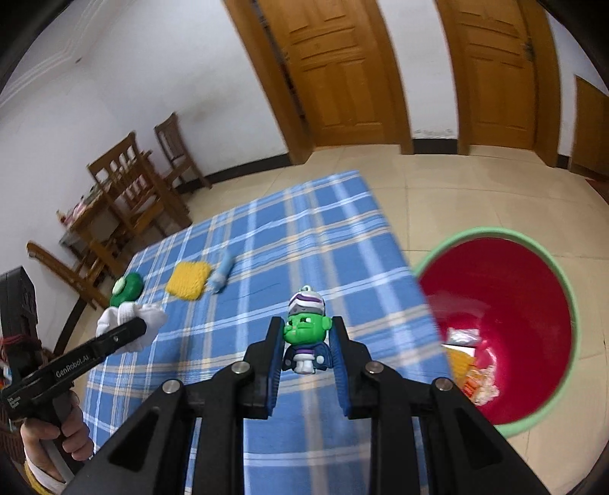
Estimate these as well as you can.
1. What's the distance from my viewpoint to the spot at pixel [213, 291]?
11.5 in.
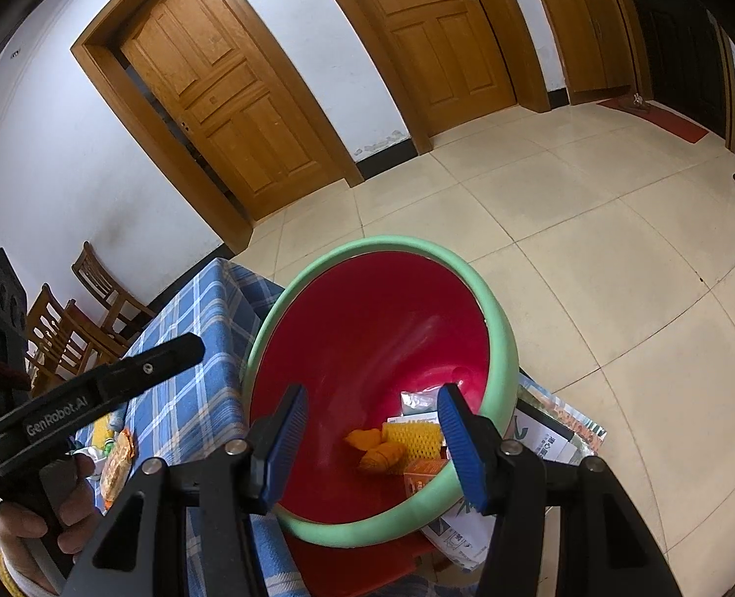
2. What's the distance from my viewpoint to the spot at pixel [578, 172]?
38.1 in.
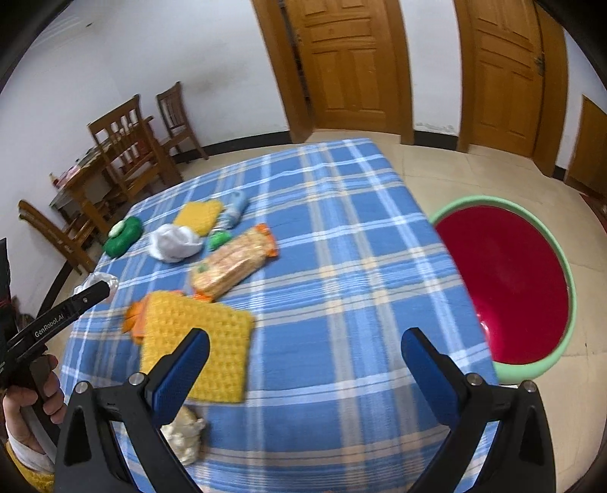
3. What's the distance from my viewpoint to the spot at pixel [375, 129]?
66.1 in.
